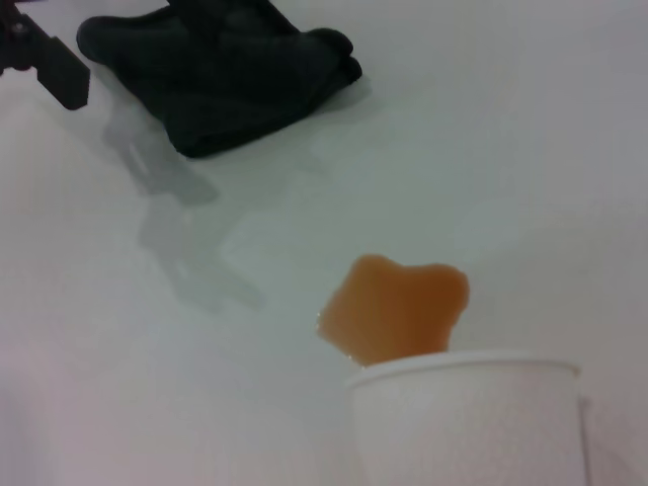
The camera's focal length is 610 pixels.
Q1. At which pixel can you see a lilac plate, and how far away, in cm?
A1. I can't answer that: there isn't a lilac plate in the photo.

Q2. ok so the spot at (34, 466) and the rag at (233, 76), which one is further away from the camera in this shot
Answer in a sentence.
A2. The rag at (233, 76) is the more distant one.

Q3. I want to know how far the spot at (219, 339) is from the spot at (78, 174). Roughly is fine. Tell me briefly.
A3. Around 12 centimeters.

